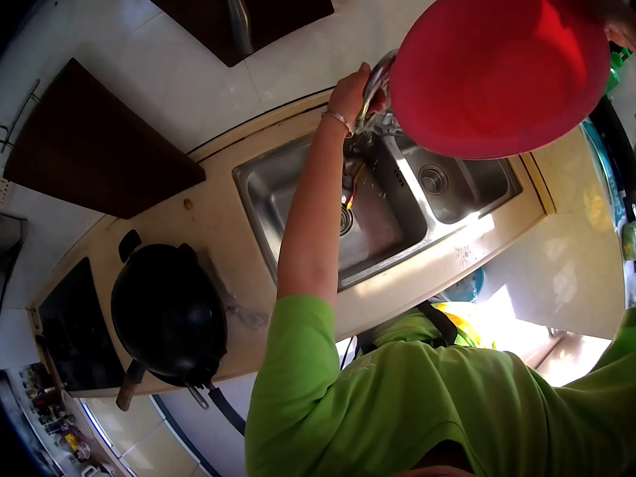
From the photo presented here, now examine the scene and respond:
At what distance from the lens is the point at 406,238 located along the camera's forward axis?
71.0 cm

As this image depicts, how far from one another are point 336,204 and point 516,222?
545 mm

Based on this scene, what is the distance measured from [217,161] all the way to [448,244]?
1.926ft

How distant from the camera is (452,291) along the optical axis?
3.229 ft

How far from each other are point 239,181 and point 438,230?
499 mm

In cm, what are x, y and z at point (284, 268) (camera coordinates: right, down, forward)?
(-4.0, 3.5, 28.4)

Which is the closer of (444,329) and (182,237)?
(444,329)

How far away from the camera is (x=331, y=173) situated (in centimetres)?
31.4

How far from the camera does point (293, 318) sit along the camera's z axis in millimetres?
227

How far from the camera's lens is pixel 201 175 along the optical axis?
21.14 inches

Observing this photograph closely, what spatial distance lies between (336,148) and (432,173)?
57.3 cm

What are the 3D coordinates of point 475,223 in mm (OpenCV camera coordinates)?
(387, -34, 514)

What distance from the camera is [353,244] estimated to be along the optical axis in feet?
2.445

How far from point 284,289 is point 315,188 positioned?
0.421 feet

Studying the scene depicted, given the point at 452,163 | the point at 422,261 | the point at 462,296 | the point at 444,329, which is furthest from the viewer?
the point at 462,296

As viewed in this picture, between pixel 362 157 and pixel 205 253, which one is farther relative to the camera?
pixel 362 157

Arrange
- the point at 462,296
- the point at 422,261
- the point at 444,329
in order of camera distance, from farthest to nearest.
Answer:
the point at 462,296 → the point at 422,261 → the point at 444,329

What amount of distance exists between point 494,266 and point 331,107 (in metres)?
1.052

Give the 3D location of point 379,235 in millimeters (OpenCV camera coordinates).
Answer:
(184, -8, 723)

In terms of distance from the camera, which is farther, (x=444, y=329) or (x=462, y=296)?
(x=462, y=296)

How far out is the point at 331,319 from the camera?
0.243 meters

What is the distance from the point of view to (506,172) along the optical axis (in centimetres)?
52.4

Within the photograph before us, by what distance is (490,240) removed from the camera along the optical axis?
0.503 metres
